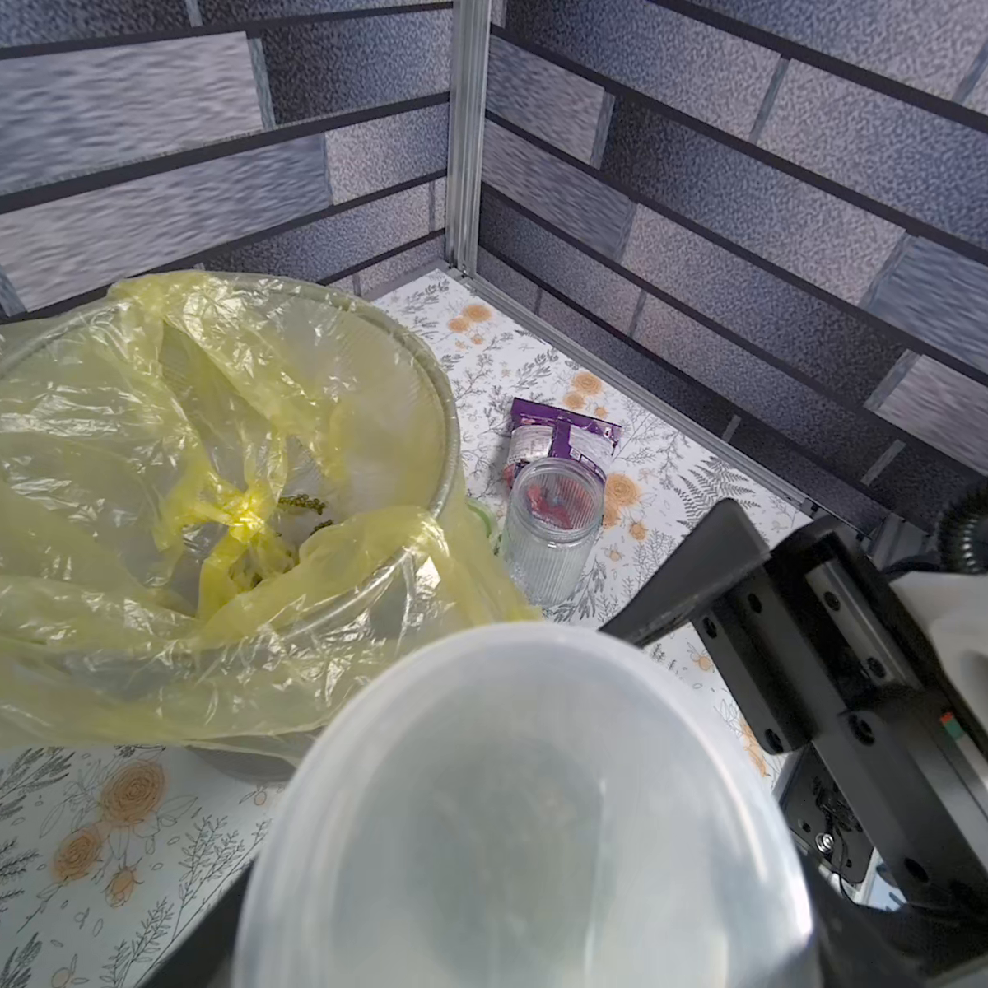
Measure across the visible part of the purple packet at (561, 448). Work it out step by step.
Physical span ~ 12.7 cm
Opposite edges: (509, 441), (613, 455)
Span in the image = sqrt((613 - 509)**2 + (455 - 441)**2) = 105 px
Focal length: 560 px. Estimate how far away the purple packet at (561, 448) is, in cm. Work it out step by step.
Depth = focal length * physical span / span in the image = 560 * 12.7 / 105 = 67.7 cm
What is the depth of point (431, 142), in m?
0.782
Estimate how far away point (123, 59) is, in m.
0.474
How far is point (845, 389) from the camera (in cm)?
64.6
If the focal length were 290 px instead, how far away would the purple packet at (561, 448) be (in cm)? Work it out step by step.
Depth = focal length * physical span / span in the image = 290 * 12.7 / 105 = 35.1 cm
